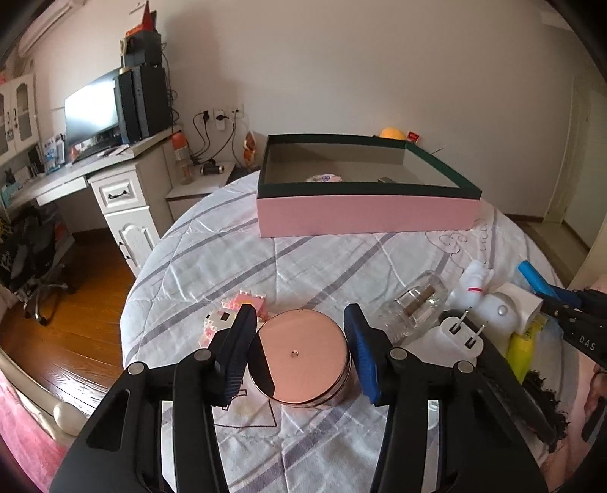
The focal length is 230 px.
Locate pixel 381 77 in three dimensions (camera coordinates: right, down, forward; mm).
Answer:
(475, -968, 990)

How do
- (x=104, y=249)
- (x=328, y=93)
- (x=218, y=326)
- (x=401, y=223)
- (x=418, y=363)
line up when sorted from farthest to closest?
(x=104, y=249), (x=328, y=93), (x=401, y=223), (x=218, y=326), (x=418, y=363)

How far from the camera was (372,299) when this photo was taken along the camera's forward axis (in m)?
0.177

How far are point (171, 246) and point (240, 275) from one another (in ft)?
0.318

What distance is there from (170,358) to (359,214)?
214 millimetres

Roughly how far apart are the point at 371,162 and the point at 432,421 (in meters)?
0.433

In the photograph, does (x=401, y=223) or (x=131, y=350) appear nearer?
(x=131, y=350)

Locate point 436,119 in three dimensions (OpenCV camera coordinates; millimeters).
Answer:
(890, -834, 1136)

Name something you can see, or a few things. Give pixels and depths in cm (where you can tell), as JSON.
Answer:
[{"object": "clear glass bottle", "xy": [415, 307]}, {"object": "quilted round table", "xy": [322, 265], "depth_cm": 20.7}, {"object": "white plug", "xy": [461, 337], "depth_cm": 10.0}, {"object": "pink brick toy", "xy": [227, 316], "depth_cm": 14.1}]

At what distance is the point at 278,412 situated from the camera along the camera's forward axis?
0.110m

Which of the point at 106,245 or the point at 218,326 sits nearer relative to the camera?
the point at 218,326

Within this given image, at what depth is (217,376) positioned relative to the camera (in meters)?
0.069

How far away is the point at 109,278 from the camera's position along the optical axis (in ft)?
3.669

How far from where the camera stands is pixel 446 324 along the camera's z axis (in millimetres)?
111

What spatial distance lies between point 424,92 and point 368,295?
4.895ft

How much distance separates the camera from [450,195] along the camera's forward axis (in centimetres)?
22.4

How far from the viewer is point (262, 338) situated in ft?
0.325

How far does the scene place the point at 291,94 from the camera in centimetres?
105.0
